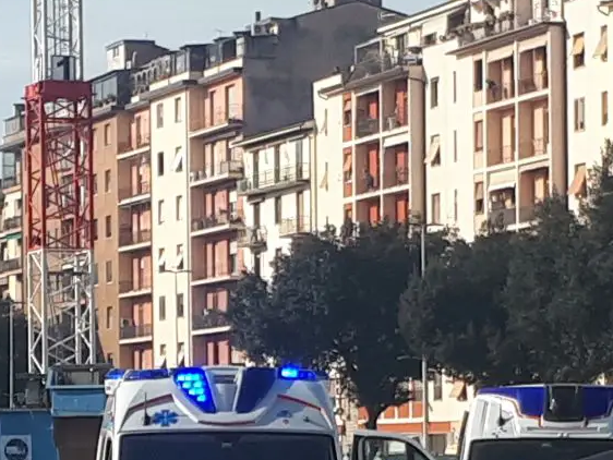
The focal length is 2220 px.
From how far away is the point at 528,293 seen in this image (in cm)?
6735

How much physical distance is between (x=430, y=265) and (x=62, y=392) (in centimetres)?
4074

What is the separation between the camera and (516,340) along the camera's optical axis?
70.1 m

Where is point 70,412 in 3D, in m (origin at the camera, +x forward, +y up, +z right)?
(36.25, -2.99, -3.87)

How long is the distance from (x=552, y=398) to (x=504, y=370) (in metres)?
51.7

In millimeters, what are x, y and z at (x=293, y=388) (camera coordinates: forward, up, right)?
(18471, -1320, -104)

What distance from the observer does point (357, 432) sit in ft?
73.6

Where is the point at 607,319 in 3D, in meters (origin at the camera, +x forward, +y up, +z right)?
(63.64, -2.57, 8.56)

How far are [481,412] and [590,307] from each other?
43.8 metres

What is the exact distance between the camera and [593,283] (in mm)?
63793

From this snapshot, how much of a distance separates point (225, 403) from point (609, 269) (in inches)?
1789

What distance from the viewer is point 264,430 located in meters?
18.1

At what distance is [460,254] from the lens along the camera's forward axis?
7548 cm

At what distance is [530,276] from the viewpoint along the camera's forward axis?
67.2m

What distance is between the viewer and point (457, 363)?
73.5 m

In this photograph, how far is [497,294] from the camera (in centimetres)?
7196

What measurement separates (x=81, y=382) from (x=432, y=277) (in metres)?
35.8
